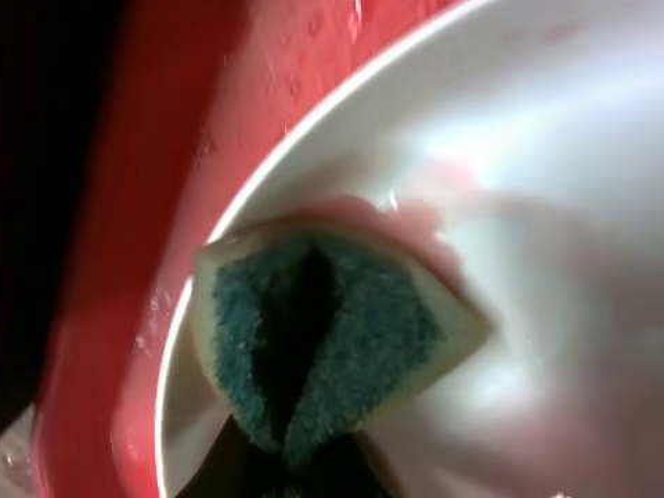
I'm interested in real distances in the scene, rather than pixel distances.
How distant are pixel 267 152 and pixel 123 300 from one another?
5.2 cm

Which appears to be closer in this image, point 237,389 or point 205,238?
point 237,389

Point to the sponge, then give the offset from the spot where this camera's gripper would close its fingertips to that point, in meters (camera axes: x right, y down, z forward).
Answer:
(324, 325), offset (0.008, -0.021, -0.017)

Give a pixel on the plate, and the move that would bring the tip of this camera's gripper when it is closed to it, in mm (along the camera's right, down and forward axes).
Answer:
(567, 208), offset (47, -41, -19)

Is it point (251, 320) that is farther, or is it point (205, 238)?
point (205, 238)

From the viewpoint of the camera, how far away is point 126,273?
0.100m

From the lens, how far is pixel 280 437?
75 mm

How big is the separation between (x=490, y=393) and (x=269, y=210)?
0.054m

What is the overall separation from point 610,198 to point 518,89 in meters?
0.023

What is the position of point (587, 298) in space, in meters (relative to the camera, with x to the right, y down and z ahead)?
(0.043, 0.008, 0.079)

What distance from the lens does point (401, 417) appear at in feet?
0.303

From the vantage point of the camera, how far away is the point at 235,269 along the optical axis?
7.4 cm

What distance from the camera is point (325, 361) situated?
0.075 meters

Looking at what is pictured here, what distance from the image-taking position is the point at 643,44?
6.6cm

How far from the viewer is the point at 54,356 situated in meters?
0.108

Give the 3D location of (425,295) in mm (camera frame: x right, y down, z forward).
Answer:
(16, 8, 78)

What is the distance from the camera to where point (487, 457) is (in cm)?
9.1

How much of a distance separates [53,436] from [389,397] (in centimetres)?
9.4
